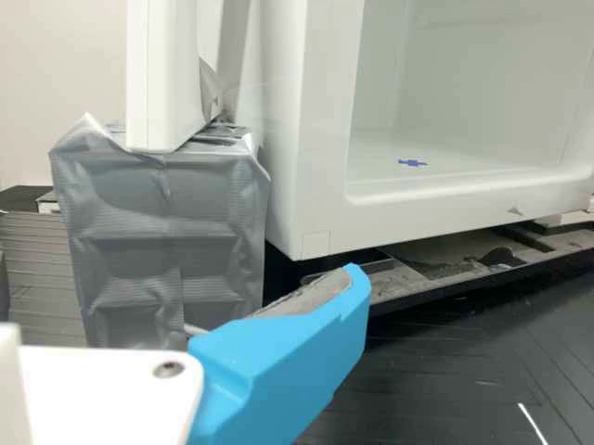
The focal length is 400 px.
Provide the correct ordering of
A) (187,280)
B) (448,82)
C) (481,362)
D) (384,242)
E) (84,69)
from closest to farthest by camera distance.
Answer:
(187,280), (481,362), (384,242), (448,82), (84,69)

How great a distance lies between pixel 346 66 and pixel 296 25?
0.104 feet

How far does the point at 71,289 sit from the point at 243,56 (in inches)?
7.48

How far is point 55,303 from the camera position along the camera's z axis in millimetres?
255

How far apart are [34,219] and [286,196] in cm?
28.7

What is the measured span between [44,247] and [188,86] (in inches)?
8.84

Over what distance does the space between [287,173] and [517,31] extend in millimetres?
300

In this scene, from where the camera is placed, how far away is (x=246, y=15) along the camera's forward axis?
9.72 inches

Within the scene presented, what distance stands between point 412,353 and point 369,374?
0.102ft

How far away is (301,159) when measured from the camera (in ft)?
0.70

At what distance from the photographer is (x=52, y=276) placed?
0.936 ft

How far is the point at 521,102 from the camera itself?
0.38 meters

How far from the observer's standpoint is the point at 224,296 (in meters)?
0.20

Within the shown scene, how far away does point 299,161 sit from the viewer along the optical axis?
21.4 cm

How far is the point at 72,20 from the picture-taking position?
0.82 m

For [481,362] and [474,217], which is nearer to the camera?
[481,362]

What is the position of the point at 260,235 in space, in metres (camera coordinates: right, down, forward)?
(-0.019, 0.006, 0.194)

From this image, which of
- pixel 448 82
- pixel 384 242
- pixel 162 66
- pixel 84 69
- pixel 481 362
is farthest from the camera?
pixel 84 69

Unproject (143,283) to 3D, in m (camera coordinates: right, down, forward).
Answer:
(-0.074, 0.029, 0.193)

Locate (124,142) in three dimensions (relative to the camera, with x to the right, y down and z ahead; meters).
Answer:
(-0.073, -0.034, 0.170)

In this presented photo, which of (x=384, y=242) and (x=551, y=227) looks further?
(x=551, y=227)

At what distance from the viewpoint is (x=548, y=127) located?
360 mm
